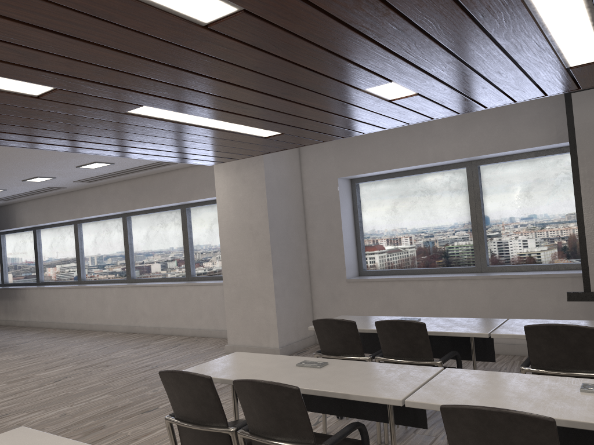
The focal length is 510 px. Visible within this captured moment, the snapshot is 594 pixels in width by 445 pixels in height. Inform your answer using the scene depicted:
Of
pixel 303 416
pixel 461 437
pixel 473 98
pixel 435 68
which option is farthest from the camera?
pixel 473 98

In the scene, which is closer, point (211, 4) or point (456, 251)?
point (211, 4)

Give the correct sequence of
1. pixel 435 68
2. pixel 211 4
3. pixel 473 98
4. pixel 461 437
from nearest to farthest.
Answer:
1. pixel 461 437
2. pixel 211 4
3. pixel 435 68
4. pixel 473 98

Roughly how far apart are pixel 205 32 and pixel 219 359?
2.16 meters

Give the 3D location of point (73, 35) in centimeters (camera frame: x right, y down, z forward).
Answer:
(-92, -77, 211)

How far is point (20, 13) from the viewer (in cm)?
188

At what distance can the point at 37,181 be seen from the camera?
904 cm

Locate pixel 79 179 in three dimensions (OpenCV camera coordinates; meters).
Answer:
(-3.94, -0.78, 9.33)

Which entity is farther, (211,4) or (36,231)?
(36,231)

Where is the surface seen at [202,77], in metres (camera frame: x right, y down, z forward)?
(-0.51, -0.78, 2.78)

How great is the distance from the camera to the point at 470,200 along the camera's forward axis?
21.5 ft

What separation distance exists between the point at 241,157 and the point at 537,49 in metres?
3.32

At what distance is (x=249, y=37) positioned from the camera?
2283 mm

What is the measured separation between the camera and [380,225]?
7323 millimetres

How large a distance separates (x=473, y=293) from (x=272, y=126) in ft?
11.5

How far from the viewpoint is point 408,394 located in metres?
2.41

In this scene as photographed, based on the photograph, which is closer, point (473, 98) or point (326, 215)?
point (473, 98)

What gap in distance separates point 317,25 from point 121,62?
96 centimetres

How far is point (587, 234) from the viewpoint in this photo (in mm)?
4926

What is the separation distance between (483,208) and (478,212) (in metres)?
0.09

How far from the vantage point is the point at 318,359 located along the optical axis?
10.6ft

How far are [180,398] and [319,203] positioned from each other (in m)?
4.96

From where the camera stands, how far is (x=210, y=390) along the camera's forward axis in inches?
99.8
